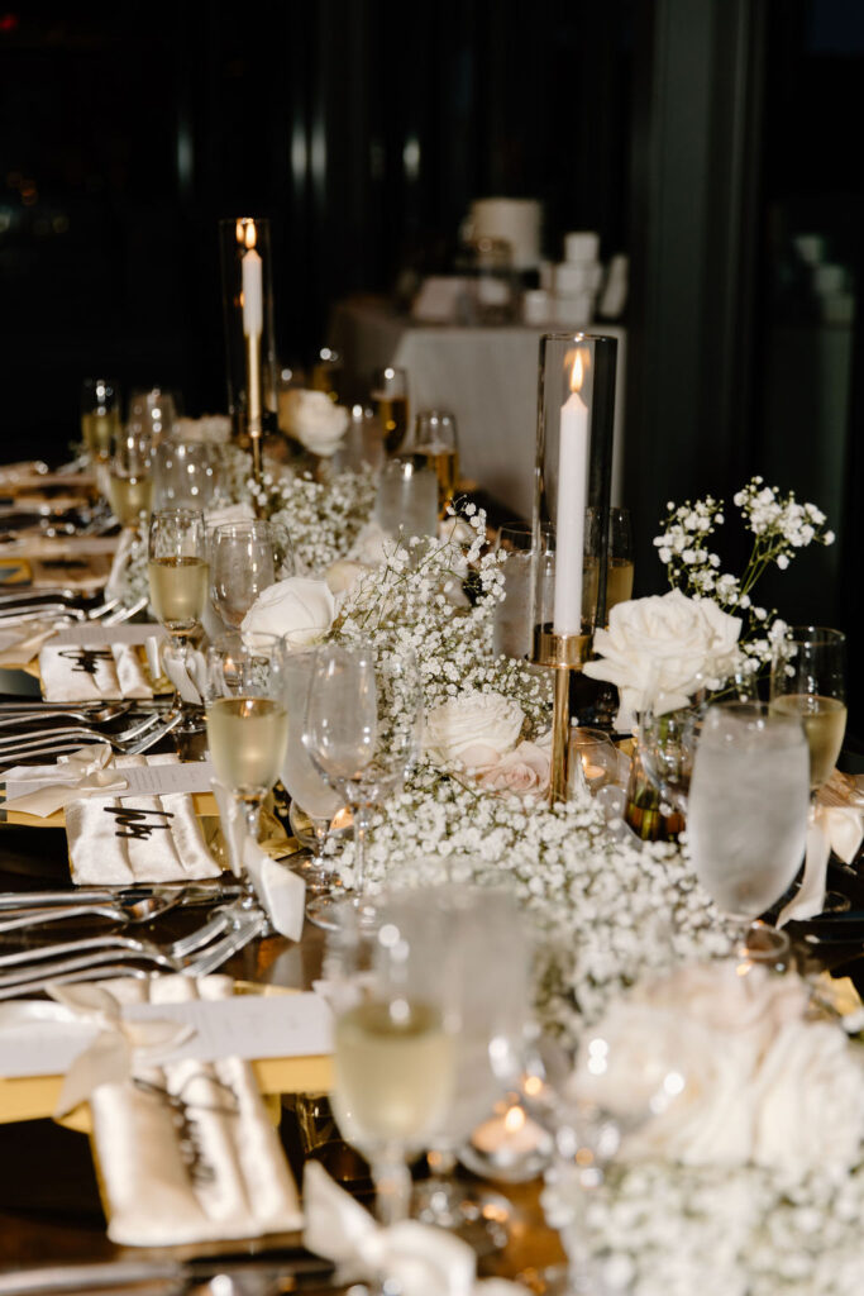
**Question:** Which is the more distant of the ivory satin napkin seen at (x=173, y=1127) and the champagne flute seen at (x=391, y=1043)?
**Answer:** The ivory satin napkin.

**Question:** Which is the more distant of the glass hurricane candle holder seen at (x=568, y=511) and the stemmed wine glass seen at (x=472, y=1025)?
**Answer:** The glass hurricane candle holder.

**Question:** gripper aperture needed for the ivory satin napkin seen at (x=173, y=1127)? In centimeters, please.
**Answer:** 10.1 cm.

**Question:** How wide is the champagne flute seen at (x=391, y=1043) where the fingers would close on it? In centimeters, please.
**Answer:** 5.8 cm.

**Question:** The stemmed wine glass seen at (x=472, y=1025), length end to end? In centimeters, please.
**Answer:** 17.4 cm.

**Question:** If you measured straight from the glass hurricane candle holder seen at (x=568, y=511) to the stemmed wine glass seen at (x=472, y=1025) with a ruler, what would you get? In centimeters, please.
**Answer:** 51.7 cm.

**Question:** Determine the length of the glass hurricane candle holder seen at (x=568, y=511). In centimeters, please.
**Answer:** 33.1 cm.

